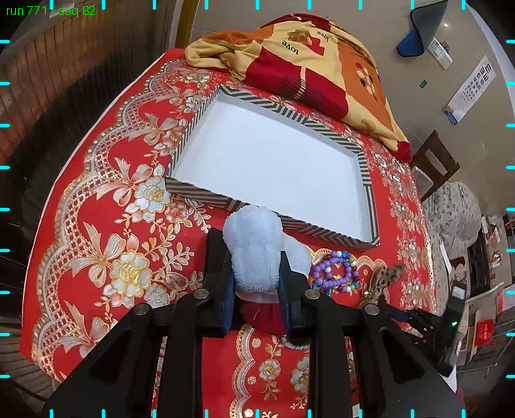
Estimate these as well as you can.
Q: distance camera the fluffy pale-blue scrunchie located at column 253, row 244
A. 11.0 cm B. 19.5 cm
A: A
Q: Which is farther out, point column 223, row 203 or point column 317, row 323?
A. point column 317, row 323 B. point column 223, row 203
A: B
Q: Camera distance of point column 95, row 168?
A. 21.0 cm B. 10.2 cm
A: A
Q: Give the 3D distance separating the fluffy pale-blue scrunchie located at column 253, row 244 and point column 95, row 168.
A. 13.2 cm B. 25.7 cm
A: B
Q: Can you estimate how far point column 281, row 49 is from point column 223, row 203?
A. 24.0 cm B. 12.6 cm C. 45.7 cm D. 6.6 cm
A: C
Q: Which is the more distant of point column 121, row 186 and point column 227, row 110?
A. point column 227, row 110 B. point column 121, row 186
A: A
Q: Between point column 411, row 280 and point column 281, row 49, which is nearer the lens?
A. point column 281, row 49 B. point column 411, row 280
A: B
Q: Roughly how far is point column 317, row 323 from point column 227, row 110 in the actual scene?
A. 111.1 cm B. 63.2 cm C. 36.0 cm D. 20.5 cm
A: C
